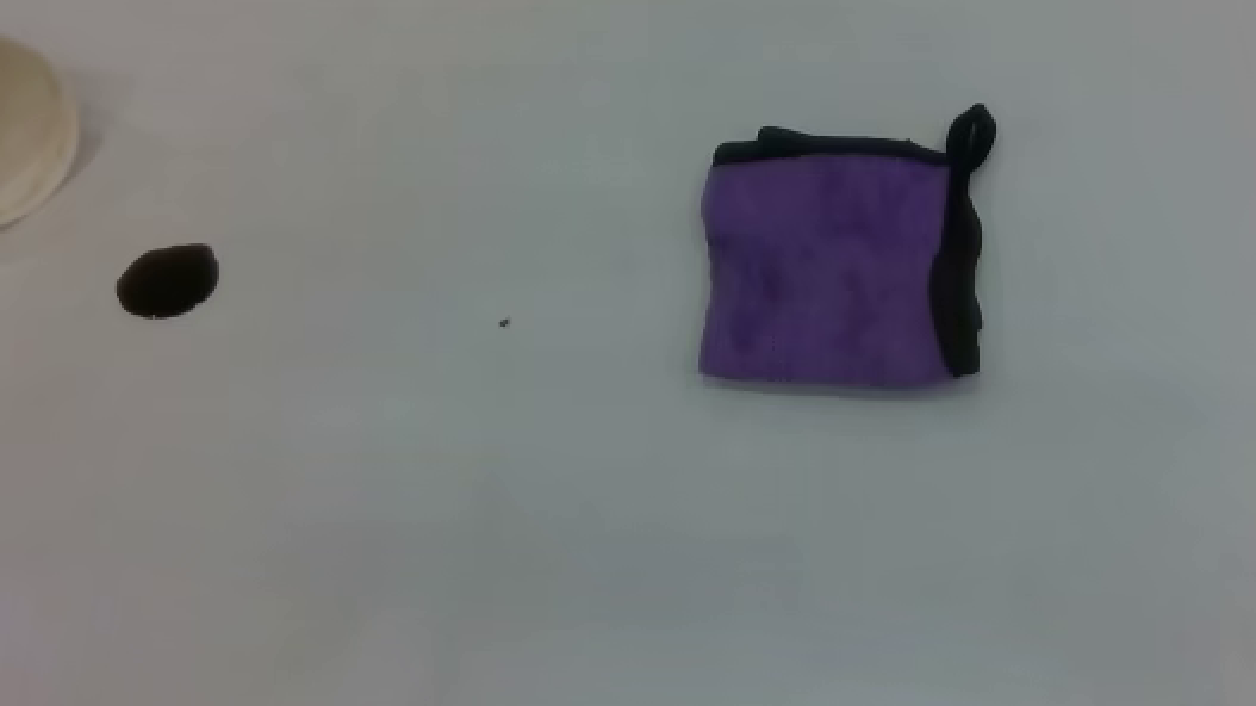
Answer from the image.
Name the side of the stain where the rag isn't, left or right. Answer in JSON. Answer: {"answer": "left"}
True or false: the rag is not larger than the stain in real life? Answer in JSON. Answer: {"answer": "false"}
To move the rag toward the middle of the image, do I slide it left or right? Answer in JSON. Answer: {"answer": "left"}
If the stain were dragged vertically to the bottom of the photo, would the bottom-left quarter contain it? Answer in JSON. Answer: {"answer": "yes"}
